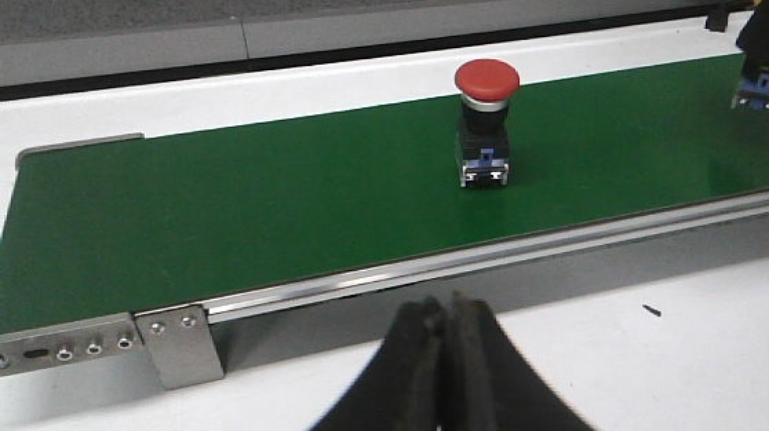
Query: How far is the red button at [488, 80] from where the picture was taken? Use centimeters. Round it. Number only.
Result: 38
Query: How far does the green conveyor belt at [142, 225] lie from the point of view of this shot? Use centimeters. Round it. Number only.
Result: 40
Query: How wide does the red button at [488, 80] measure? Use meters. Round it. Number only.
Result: 0.04
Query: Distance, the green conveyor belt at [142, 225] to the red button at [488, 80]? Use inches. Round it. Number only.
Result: 9
